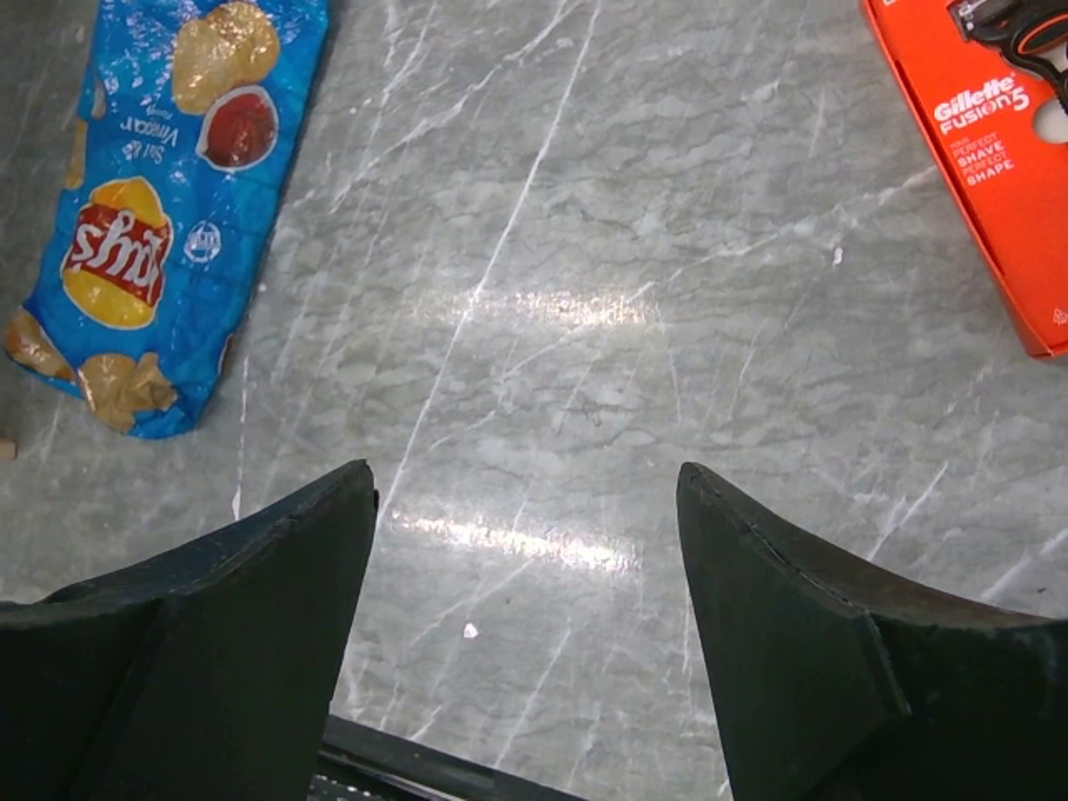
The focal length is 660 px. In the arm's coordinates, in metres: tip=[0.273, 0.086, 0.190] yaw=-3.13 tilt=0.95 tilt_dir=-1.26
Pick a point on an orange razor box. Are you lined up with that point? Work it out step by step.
Orange razor box: pixel (985, 151)
Where the gripper would land, going straight down: (682, 441)
Gap right in the image ~ 0.123 m
Gap up in the image ~ 0.118 m
Image right, in the arm's axes = (cos(yaw), sin(yaw)) = (cos(-3.13), sin(-3.13)) = (-1.000, -0.012)
Image up, in the arm's axes = (-sin(yaw), cos(yaw)) = (0.012, -1.000)
Move = gap right * image right + gap up * image up = 0.123 * (-1.000, -0.012) + 0.118 * (0.012, -1.000) = (-0.122, -0.119) m
Goal = tip + move = (0.273, 0.086) + (-0.122, -0.119) = (0.151, -0.033) m
Length of the move = sqrt((-0.122)**2 + (-0.119)**2) = 0.170 m
Lined up (within 0.02 m)? 0.170 >= 0.02, so no
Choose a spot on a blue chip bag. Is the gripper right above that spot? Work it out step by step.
Blue chip bag: pixel (151, 217)
Where the gripper would land, going straight down: (682, 441)
Gap right in the image ~ -0.323 m
Gap up in the image ~ 0.135 m
Image right, in the arm's axes = (cos(yaw), sin(yaw)) = (cos(-3.13), sin(-3.13)) = (-1.000, -0.012)
Image up, in the arm's axes = (-sin(yaw), cos(yaw)) = (0.012, -1.000)
Move = gap right * image right + gap up * image up = -0.323 * (-1.000, -0.012) + 0.135 * (0.012, -1.000) = (0.325, -0.131) m
Goal = tip + move = (0.273, 0.086) + (0.325, -0.131) = (0.598, -0.045) m
Length of the move = sqrt(0.325**2 + (-0.131)**2) = 0.350 m
Lined up (within 0.02 m)? 0.350 >= 0.02, so no
